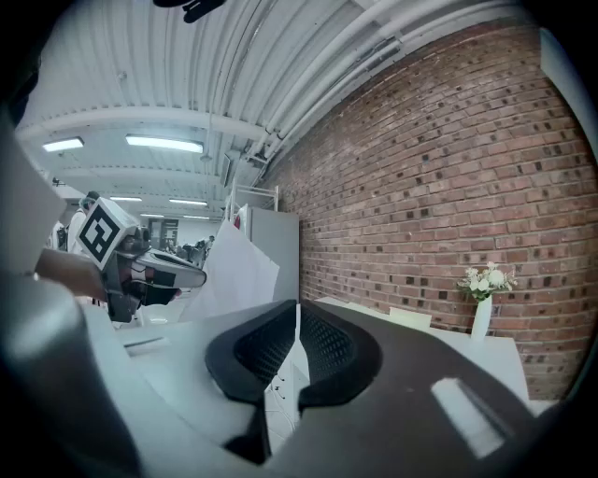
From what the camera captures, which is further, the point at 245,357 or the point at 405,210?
the point at 405,210

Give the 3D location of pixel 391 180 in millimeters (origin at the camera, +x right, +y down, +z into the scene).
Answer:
(557, -323, 732)

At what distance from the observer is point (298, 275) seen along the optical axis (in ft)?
4.586

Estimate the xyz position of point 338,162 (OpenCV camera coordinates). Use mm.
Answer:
(338, -600, 1091)

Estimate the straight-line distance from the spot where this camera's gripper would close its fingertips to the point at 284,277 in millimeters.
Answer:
1261

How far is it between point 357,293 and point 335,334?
982 mm

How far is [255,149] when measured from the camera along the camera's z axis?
1.826 metres

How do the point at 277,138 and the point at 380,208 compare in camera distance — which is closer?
the point at 380,208

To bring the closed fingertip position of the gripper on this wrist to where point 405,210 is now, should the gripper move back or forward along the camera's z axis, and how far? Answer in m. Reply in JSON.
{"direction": "forward", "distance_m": 0.560}

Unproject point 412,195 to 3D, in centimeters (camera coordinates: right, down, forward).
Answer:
(61.8, -20.9, 62.9)

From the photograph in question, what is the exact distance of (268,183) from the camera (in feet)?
8.089

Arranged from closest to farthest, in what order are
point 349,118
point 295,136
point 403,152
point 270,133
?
point 403,152 < point 349,118 < point 270,133 < point 295,136

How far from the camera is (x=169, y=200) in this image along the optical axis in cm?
332.2

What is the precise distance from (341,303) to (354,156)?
1109 mm

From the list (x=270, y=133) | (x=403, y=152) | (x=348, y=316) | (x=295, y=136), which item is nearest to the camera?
(x=348, y=316)

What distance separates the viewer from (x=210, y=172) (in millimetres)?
2772

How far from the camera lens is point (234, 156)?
210.8cm

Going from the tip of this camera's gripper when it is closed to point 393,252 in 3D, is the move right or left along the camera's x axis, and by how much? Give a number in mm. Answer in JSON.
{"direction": "right", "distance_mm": 550}

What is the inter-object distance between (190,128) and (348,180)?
2.399 metres

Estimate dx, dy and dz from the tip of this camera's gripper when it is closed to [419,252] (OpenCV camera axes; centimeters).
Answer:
(62.9, 4.3, 48.9)

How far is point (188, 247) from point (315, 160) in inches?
205.91

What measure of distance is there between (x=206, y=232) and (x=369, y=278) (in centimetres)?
523.9

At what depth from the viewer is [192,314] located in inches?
7.11

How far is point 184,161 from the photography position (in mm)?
2254

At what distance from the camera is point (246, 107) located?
1401 mm

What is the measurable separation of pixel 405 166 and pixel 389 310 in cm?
84.6

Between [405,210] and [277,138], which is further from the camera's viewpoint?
[277,138]
